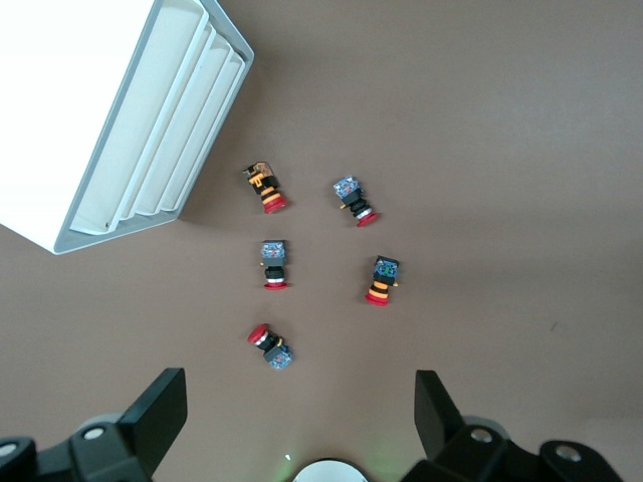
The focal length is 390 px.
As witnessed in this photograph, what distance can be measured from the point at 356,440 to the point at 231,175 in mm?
510

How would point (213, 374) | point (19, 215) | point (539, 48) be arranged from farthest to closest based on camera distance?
point (213, 374) > point (539, 48) > point (19, 215)

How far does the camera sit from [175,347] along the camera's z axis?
676 mm

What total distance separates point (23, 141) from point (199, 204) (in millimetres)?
302

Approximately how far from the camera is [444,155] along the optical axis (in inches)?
23.62

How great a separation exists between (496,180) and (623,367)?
391 mm

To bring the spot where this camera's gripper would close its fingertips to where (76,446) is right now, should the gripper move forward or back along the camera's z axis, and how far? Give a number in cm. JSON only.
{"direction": "back", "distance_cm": 6.3}

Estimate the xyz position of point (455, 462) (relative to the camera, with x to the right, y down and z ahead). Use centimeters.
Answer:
(3.2, 5.3, 9.4)

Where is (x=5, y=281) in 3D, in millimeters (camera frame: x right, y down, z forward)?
(-549, 63, 664)

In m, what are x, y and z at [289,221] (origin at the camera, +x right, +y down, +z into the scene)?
(-0.056, -0.038, 0.628)

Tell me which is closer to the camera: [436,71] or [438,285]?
[436,71]

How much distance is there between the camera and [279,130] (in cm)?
60.2

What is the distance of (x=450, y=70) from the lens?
577 mm

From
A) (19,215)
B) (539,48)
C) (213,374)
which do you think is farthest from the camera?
(213,374)

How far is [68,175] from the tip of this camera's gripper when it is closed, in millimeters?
301

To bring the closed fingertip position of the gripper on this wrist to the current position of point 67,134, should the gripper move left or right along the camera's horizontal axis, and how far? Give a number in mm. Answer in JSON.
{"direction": "left", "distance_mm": 209}

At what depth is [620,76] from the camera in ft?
1.871

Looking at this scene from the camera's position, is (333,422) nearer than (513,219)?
No

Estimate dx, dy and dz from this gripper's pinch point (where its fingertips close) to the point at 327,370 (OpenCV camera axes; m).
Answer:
(0.014, 0.153, 0.508)

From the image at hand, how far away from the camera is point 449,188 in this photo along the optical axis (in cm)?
60.9

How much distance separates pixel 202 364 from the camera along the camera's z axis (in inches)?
26.75

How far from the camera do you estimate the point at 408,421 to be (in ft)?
2.246

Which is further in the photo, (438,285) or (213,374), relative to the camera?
(213,374)

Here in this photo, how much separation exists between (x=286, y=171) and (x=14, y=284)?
1.680ft

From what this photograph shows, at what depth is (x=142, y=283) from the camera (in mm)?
656

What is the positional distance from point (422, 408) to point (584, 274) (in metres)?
0.623

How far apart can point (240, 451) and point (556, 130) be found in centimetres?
75.9
